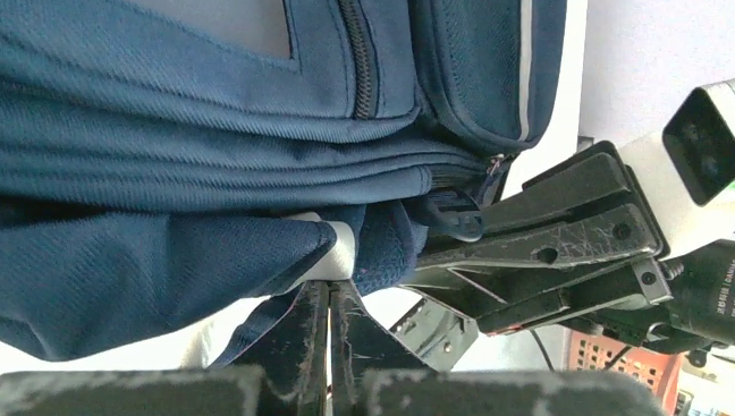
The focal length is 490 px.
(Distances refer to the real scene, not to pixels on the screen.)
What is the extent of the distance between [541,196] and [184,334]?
21.1 cm

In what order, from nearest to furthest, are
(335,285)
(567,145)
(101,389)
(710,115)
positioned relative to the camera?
(101,389), (335,285), (710,115), (567,145)

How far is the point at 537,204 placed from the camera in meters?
0.245

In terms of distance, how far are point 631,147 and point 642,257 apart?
5.8cm

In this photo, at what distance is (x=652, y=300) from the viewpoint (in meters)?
0.233

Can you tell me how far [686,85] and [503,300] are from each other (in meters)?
0.571

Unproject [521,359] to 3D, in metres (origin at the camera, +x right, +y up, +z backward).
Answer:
(0.229, -0.228, -0.738)

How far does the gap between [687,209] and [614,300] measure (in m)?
0.054

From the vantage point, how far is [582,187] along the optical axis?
0.240m

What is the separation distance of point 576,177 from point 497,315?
0.086 m

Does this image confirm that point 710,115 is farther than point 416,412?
Yes

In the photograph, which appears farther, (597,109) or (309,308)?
(597,109)

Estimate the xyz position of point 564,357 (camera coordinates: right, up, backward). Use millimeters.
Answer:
(349, -267, -883)

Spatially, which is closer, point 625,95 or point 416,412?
point 416,412

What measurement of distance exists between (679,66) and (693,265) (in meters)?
0.500

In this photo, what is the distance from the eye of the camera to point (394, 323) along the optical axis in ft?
1.490

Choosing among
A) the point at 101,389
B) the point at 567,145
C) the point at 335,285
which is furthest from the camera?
the point at 567,145

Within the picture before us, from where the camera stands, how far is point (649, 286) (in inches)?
9.19

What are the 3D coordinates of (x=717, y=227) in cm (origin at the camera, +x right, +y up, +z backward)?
(15.5, -0.9, -22.5)

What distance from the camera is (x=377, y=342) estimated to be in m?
0.088

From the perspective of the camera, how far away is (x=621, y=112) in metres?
0.729

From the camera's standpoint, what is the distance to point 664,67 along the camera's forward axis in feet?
2.208

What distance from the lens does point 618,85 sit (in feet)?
2.346
